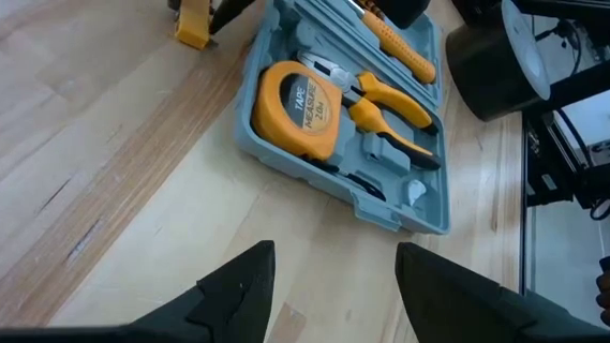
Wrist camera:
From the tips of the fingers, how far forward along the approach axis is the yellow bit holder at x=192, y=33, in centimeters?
12.0 cm

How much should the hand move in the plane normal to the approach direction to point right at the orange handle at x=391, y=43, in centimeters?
6.3 cm to the right and 7.9 cm up

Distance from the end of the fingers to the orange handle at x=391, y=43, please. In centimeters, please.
26.8 cm

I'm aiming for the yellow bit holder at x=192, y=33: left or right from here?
left

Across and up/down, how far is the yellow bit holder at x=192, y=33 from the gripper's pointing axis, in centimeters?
7.8 cm to the left and 7.5 cm up

